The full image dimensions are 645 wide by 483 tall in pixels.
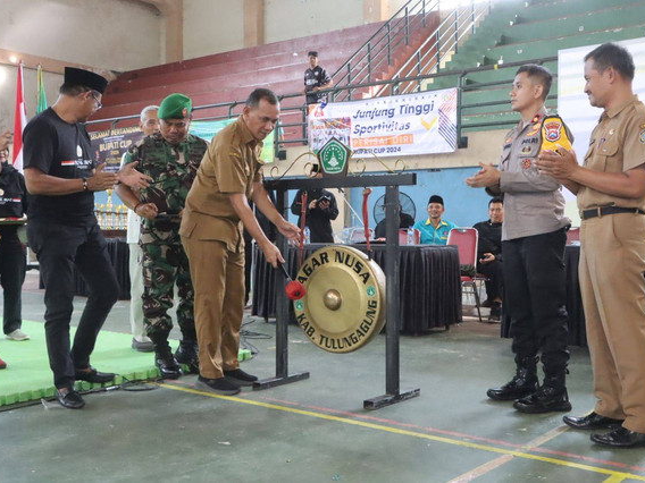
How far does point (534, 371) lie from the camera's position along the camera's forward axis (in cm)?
343

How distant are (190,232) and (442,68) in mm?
10207

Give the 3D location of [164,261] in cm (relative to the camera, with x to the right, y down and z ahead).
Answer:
(-90, 11, 396)

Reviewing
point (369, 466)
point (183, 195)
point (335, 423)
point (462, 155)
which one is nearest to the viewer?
point (369, 466)

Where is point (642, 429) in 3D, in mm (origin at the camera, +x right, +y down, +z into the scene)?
(1235, 726, 2675)

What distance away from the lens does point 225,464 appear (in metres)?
2.52

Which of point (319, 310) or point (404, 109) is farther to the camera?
point (404, 109)

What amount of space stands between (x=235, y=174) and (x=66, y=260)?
900 millimetres

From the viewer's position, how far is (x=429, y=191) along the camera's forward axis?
1033 cm

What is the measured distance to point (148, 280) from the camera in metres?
3.94

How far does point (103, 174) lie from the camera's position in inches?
127

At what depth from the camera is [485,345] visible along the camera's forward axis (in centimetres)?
519

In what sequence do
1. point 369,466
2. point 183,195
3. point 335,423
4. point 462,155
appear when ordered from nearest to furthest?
point 369,466 → point 335,423 → point 183,195 → point 462,155

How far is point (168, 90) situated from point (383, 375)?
13.9 meters

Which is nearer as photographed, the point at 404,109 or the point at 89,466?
the point at 89,466

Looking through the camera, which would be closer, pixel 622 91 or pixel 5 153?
pixel 622 91

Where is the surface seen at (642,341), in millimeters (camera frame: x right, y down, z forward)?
(1233, 388, 2672)

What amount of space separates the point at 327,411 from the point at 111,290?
127cm

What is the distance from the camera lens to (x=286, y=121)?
13.5 meters

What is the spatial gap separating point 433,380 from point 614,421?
1195 mm

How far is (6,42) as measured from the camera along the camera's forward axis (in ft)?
54.7

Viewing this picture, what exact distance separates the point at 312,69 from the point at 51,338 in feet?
30.1

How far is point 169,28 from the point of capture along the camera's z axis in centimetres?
1974
